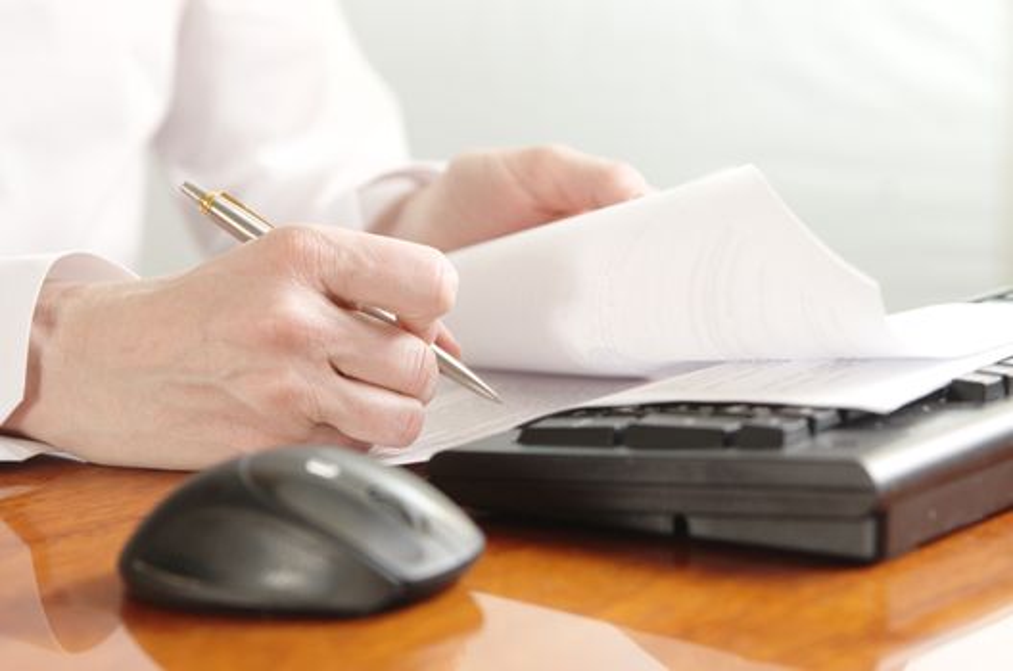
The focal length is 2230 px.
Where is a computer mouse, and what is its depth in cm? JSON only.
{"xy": [300, 535], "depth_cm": 58.1}
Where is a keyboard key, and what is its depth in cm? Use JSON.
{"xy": [682, 432], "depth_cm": 64.1}
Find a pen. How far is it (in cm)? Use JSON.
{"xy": [258, 229], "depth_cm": 83.5}
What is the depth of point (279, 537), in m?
0.58
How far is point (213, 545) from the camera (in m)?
0.59
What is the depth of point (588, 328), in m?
0.81
